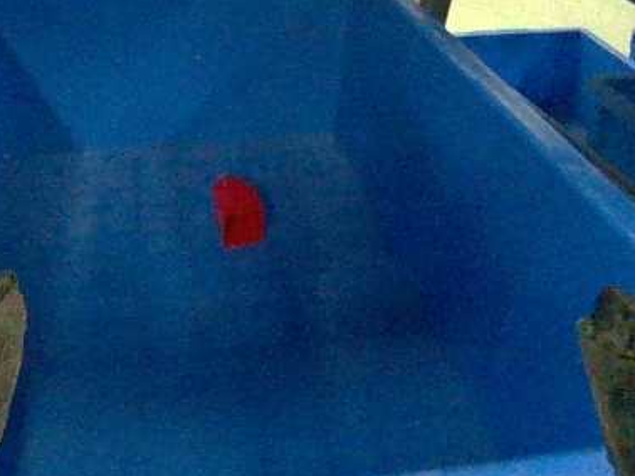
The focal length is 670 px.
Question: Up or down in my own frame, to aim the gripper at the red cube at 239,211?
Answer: Down

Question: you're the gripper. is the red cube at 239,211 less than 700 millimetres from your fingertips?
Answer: Yes

